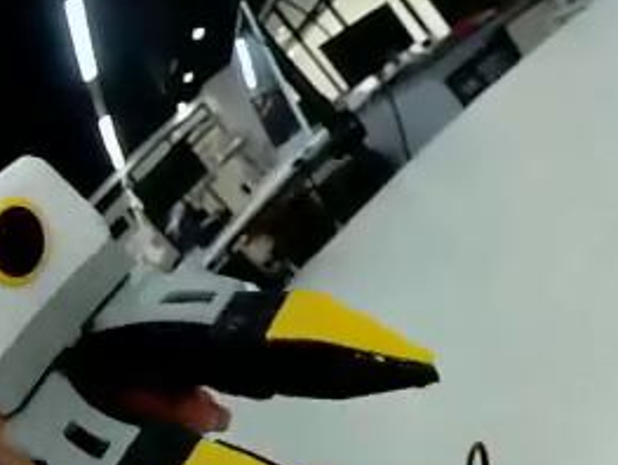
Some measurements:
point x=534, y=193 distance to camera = 35.4 cm.
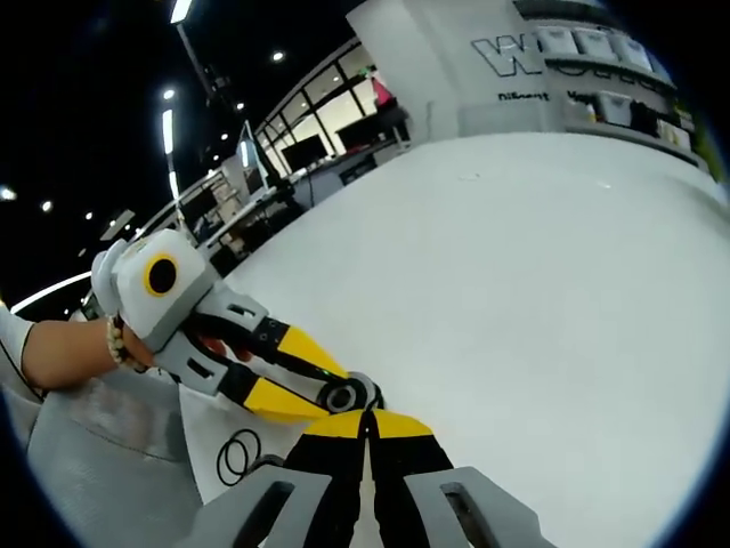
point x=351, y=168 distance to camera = 191.2 cm.
